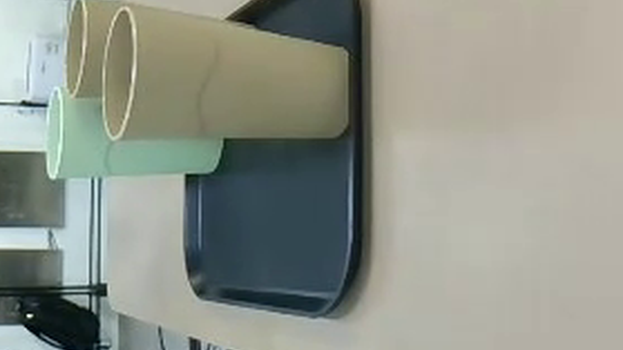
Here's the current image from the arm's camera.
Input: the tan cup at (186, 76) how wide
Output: 7.5 cm
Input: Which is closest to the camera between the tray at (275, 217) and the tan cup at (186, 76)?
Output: the tan cup
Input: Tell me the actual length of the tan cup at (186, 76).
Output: 16.2 cm
